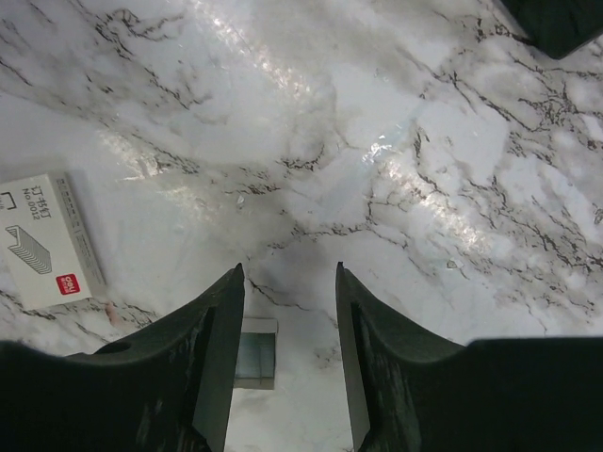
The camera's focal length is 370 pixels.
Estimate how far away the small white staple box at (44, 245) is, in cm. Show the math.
Physical size ≈ 5.4 cm
Edge pixels: (21, 178), (65, 303)
Size in the image = √((65 - 21)² + (303 - 178)²) = 133 px
Distance from the camera = focal length × physical size / size in the image = 370 × 5.4 / 133 = 15.0 cm
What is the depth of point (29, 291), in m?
0.155
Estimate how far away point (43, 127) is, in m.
0.155
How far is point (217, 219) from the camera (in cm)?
16.5
